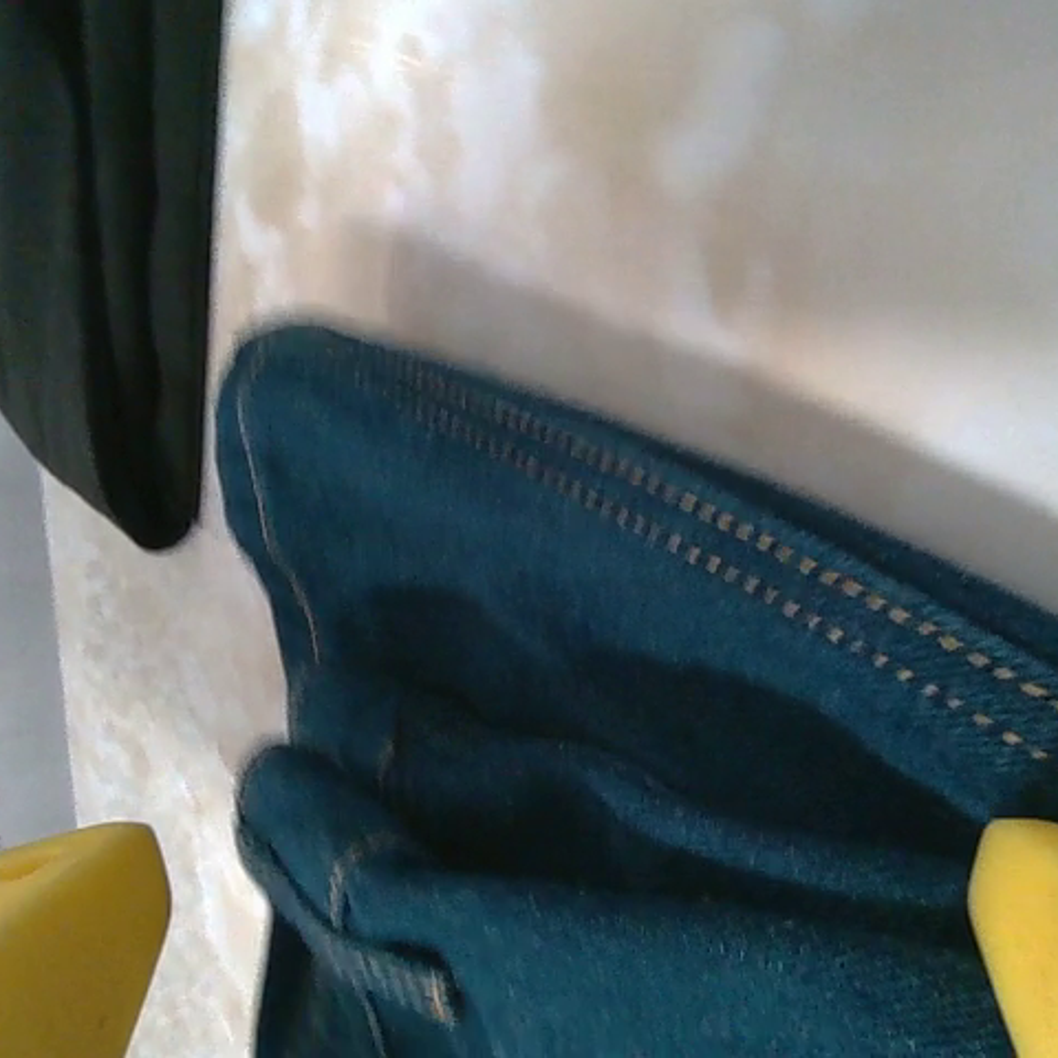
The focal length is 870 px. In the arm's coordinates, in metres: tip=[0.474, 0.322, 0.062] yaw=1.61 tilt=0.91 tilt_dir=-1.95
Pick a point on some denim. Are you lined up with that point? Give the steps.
Denim: at (651, 759)
Spot straight below the gripper: (798, 769)
Gap right in the image ≈ -0.026 m
Gap up in the image ≈ -0.006 m
Image right, in the arm's axes = (cos(yaw), sin(yaw)) = (cos(1.61), sin(1.61)) = (-0.039, 0.999)
Image up, in the arm's axes = (-sin(yaw), cos(yaw)) = (-0.999, -0.039)
Move = gap right × image right + gap up × image up = -0.026 × (-0.039, 0.999) + (-0.006) × (-0.999, -0.039) = (0.007, -0.026) m
New position = tip + move = (0.474, 0.322) + (0.007, -0.026) = (0.481, 0.296) m
Distance to move = √(0.007² + (-0.026)²) = 0.027 m
Lined up (within 0.02 m)? 0.027 ≥ 0.02, so no
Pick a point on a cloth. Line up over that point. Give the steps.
Cloth: at (78, 100)
Spot straight below the gripper: (798, 769)
Gap right in the image ≈ -0.246 m
Gap up in the image ≈ 0.149 m
Image right, in the arm's axes = (cos(yaw), sin(yaw)) = (cos(1.61), sin(1.61)) = (-0.039, 0.999)
Image up, in the arm's axes = (-sin(yaw), cos(yaw)) = (-0.999, -0.039)
Move = gap right × image right + gap up × image up = -0.246 × (-0.039, 0.999) + 0.149 × (-0.999, -0.039) = (-0.139, -0.252) m
New position = tip + move = (0.474, 0.322) + (-0.139, -0.252) = (0.335, 0.070) m
Distance to move = √((-0.139)² + (-0.252)²) = 0.288 m
Already lined up (within 0.02 m)? 0.288 ≥ 0.02, so no
